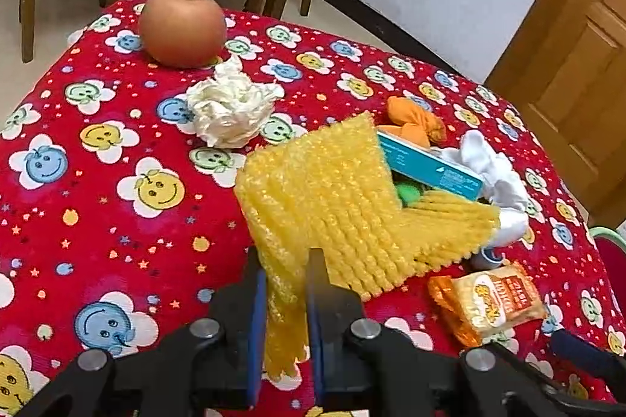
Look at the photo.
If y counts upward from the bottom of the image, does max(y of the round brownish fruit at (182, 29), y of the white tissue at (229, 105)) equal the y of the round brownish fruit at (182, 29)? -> yes
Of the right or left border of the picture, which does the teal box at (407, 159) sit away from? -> left
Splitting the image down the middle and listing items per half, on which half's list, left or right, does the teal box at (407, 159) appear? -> right
